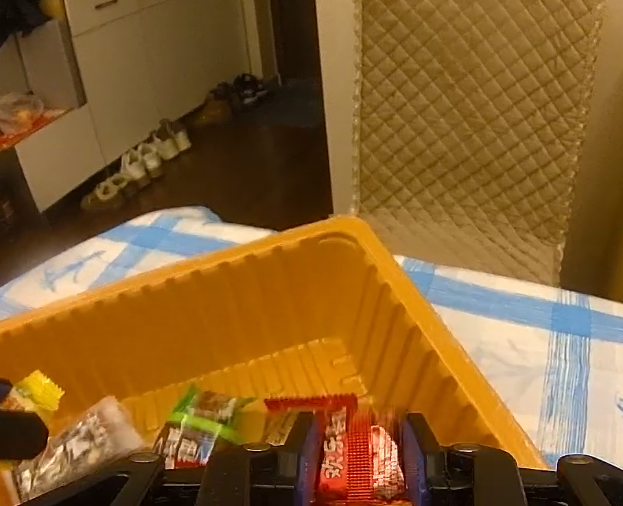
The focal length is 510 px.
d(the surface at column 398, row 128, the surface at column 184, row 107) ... 1.88 metres.
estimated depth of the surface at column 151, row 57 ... 2.24 metres.
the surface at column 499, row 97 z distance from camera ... 0.82 metres.
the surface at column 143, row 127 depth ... 2.31 metres.
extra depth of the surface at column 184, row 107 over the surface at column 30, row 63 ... 0.63 metres.
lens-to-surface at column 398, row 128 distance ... 0.92 metres.
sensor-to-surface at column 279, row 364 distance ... 0.30 metres.
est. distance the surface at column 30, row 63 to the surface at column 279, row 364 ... 2.22 metres.
